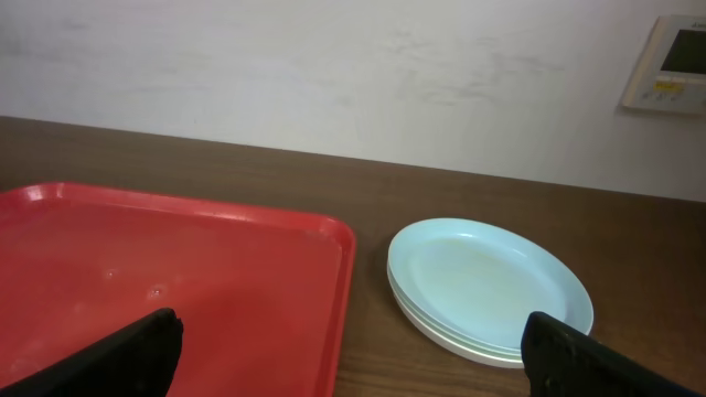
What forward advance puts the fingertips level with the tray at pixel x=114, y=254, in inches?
Roughly 9.0 inches ahead of the tips.
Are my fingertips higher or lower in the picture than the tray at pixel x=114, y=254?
The fingertips are lower in the picture.
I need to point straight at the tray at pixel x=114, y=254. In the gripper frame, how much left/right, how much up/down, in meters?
Move the gripper 0.240 meters to the left and 0.130 meters down.
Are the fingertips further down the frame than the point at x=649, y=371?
No.
